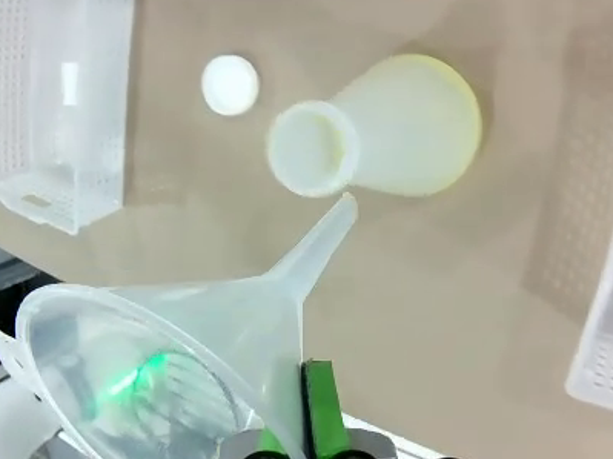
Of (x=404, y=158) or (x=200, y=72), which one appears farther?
(x=200, y=72)

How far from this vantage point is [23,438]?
659 millimetres

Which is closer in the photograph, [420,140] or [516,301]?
[420,140]

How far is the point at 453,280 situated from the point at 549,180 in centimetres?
11.0

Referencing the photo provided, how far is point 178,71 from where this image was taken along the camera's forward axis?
0.510 meters

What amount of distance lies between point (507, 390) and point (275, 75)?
1.076 feet

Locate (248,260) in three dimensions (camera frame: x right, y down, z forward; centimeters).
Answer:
(-5.5, 2.9, 52.5)

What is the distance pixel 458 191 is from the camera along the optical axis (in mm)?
408

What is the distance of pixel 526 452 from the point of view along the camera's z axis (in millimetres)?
427

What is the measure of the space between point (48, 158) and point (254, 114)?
13.03 inches

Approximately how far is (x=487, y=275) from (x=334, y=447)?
13.05 inches

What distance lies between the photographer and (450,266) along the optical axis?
0.426 m

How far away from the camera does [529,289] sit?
398 mm

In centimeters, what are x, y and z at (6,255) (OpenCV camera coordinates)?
(-112.0, 8.9, 186.7)

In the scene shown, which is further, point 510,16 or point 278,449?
point 510,16

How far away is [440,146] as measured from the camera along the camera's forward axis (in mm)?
336

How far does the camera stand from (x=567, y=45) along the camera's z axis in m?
0.341

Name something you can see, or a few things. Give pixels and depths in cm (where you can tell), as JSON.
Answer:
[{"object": "funnel", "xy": [172, 349]}, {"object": "flask", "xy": [383, 126], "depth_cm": 27.9}]
